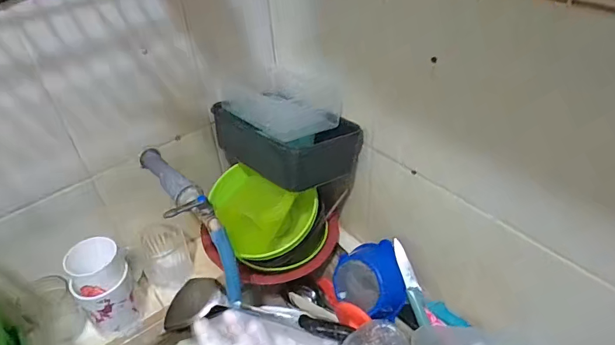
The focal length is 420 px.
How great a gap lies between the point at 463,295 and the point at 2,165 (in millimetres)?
654

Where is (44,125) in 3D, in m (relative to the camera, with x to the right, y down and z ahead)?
(-0.339, -0.060, 0.539)

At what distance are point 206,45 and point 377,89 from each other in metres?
0.267

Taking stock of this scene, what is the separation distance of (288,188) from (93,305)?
331 millimetres

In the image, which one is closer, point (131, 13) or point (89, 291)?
point (131, 13)

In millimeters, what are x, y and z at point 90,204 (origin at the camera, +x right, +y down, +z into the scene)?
(-329, 49, 635)

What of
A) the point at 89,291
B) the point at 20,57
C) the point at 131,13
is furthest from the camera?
the point at 89,291

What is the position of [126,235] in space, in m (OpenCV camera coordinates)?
(-0.301, 0.105, 0.696)

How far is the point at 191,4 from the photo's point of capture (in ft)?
1.919

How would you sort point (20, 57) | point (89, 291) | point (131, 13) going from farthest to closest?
point (89, 291), point (131, 13), point (20, 57)

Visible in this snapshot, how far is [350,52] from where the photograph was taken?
0.554m

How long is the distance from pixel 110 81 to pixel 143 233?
276mm

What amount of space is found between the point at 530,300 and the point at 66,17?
0.661 metres

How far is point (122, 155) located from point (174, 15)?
219 mm

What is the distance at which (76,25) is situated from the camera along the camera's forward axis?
0.507 meters

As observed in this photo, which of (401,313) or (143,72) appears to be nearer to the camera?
(143,72)

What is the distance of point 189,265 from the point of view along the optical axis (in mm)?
751

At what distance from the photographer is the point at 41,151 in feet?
1.825

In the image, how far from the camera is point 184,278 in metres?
0.733

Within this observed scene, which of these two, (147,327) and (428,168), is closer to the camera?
(428,168)

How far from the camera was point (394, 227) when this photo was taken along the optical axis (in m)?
0.675

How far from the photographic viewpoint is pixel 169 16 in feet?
1.895

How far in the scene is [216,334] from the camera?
1.456 feet
